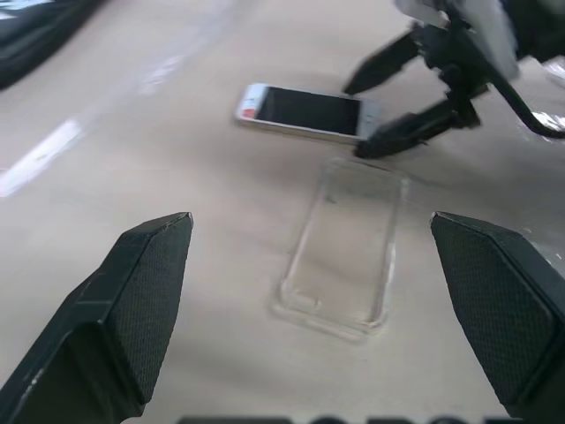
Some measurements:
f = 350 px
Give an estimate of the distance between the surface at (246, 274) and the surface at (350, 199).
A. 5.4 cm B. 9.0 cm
B
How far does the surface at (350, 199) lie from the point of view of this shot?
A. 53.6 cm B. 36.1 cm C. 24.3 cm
C
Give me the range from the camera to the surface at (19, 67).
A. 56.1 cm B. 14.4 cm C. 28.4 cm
C
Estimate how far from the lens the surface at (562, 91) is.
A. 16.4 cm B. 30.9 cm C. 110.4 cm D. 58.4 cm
B
